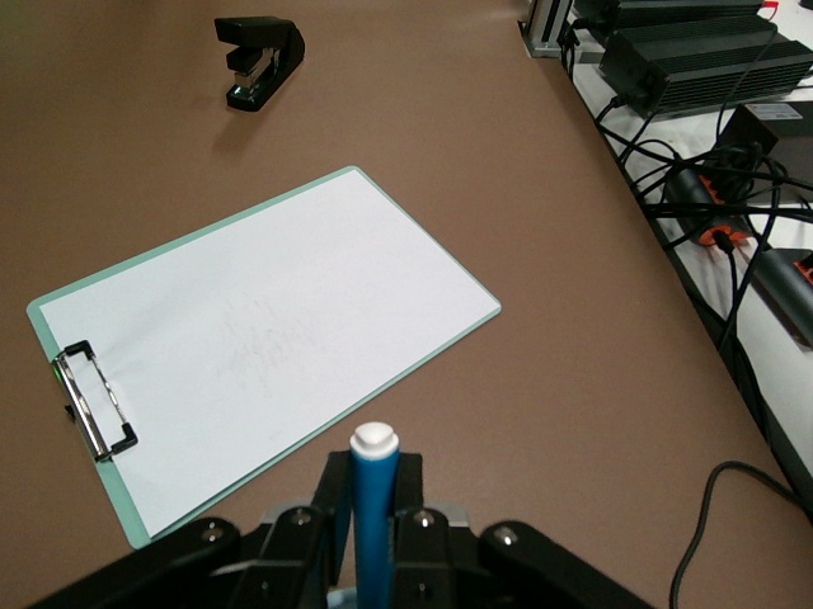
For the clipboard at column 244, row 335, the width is 0.307 meters.
